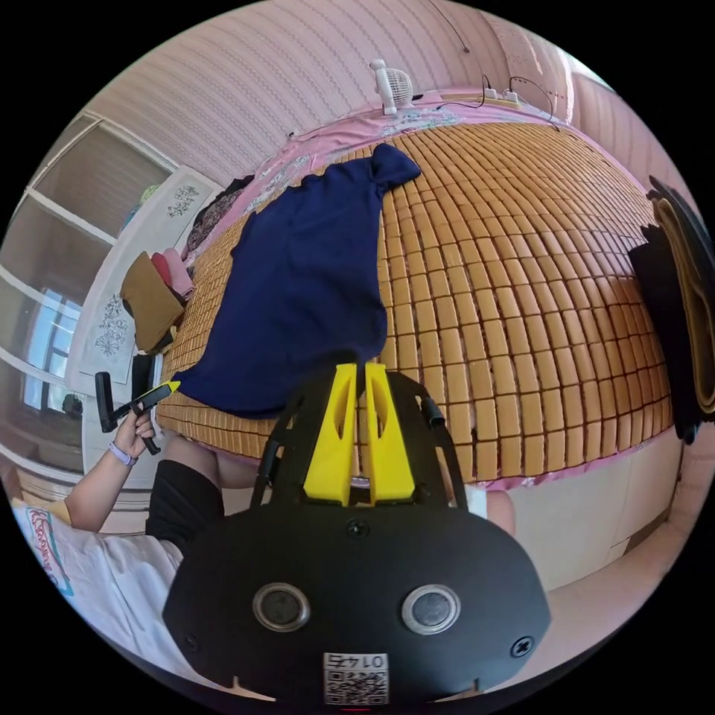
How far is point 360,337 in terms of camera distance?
0.242 metres

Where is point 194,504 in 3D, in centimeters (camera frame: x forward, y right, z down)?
(28.6, -33.5, 28.2)

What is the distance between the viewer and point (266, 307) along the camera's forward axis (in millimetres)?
331

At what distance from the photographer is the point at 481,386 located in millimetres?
175

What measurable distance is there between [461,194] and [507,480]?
0.383 meters

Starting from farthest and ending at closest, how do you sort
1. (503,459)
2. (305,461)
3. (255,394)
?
(255,394) > (503,459) > (305,461)

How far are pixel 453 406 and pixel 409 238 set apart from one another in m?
0.223

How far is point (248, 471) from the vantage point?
50.0cm

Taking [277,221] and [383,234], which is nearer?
[383,234]

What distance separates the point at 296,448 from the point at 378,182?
453mm

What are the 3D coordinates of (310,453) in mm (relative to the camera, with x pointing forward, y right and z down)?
(69, -17, 31)

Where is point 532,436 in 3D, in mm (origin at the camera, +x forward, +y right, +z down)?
(143, 156, 64)

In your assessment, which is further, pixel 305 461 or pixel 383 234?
pixel 383 234

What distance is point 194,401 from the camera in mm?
396

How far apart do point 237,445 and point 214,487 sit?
0.224 metres

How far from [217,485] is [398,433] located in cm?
55.6

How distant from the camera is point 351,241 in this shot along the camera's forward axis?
29.1 cm

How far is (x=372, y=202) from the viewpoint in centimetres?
29.6

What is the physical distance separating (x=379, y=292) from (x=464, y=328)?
10.9 centimetres

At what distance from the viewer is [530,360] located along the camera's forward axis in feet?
0.519

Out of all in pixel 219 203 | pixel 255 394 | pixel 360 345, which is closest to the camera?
pixel 360 345

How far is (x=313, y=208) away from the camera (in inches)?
14.54

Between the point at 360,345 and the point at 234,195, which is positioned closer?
the point at 360,345
